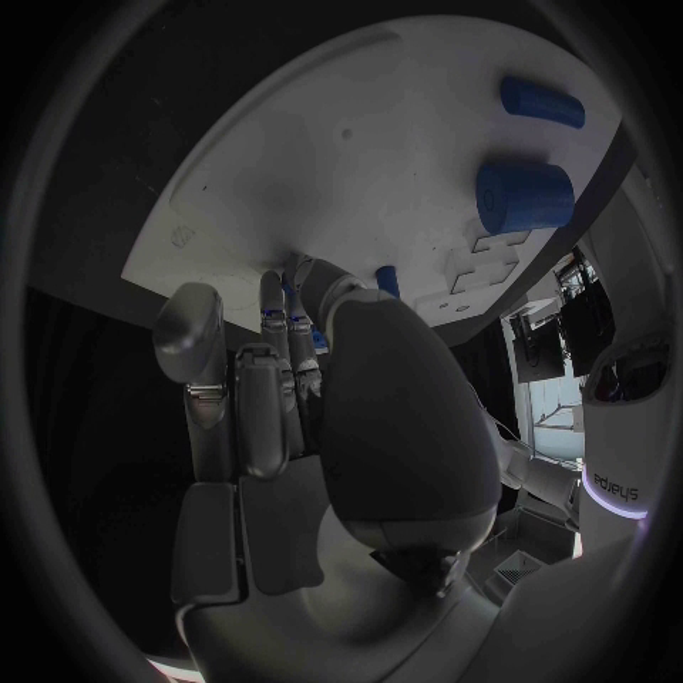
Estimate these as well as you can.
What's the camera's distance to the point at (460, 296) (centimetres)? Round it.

22

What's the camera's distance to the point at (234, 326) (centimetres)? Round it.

24

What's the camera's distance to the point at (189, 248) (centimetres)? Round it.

10

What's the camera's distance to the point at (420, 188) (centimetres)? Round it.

9

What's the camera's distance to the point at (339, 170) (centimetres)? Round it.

7

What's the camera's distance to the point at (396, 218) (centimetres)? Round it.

10

